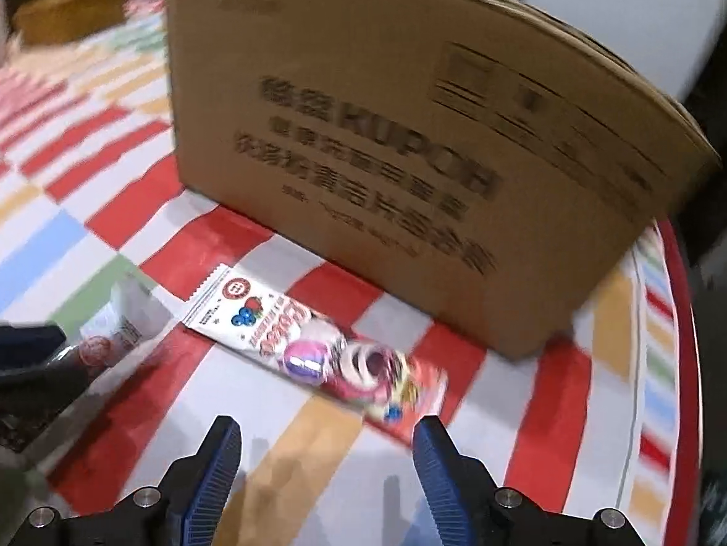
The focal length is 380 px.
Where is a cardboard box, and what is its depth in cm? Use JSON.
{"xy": [405, 119], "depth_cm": 12.0}
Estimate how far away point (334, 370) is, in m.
0.16
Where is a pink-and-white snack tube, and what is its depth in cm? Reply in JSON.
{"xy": [251, 317], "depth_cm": 17.2}
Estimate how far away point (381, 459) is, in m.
0.15
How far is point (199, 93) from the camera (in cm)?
15.5
